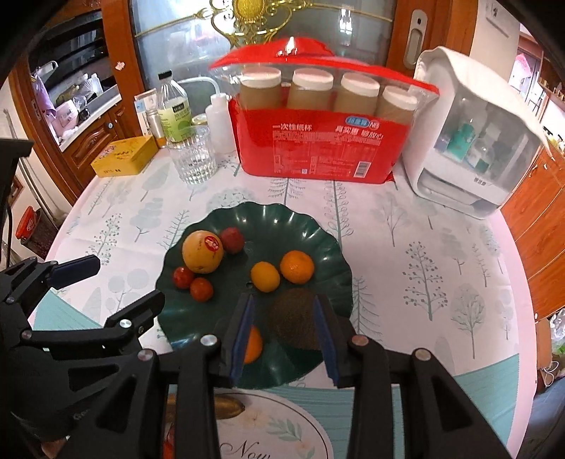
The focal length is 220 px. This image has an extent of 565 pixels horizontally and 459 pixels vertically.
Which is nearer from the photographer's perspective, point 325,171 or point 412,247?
point 412,247

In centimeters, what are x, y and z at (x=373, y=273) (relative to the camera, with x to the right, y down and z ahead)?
(12.4, 4.3, 27.8)

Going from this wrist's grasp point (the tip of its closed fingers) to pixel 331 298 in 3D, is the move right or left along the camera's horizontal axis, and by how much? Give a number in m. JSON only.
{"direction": "right", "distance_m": 0.055}

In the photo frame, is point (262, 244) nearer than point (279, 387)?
No

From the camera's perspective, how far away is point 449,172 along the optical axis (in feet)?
0.90

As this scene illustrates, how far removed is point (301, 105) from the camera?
0.25m

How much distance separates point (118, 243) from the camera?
11.71 inches

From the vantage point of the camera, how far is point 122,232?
1.014 ft

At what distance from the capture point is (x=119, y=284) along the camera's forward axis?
258 millimetres

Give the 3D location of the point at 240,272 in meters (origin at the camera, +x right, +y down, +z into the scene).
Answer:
(-0.054, 0.038, 0.270)

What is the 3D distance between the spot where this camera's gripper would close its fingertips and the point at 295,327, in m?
0.07

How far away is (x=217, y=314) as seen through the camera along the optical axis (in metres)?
0.24

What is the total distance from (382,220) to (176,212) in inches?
13.58

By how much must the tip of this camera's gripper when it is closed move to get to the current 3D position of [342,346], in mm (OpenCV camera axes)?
(22, 4, -53)

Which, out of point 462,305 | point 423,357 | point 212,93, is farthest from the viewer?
point 212,93

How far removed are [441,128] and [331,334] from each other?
0.35 meters

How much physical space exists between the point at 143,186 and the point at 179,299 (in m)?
0.28

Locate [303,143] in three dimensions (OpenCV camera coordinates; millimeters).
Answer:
(30, -149, 300)

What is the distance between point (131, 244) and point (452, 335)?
1.718 ft

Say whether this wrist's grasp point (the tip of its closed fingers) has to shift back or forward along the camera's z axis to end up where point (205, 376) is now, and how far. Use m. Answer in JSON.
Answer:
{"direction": "back", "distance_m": 0.070}

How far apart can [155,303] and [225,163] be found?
34.7cm

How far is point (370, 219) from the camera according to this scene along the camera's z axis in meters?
0.33

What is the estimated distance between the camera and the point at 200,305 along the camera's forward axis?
24.5 cm

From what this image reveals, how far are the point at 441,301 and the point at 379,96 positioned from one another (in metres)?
0.31

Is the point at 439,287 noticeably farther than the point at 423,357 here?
Yes

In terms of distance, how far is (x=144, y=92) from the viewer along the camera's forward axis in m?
0.38

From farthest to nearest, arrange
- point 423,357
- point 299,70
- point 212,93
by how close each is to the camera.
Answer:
1. point 212,93
2. point 299,70
3. point 423,357
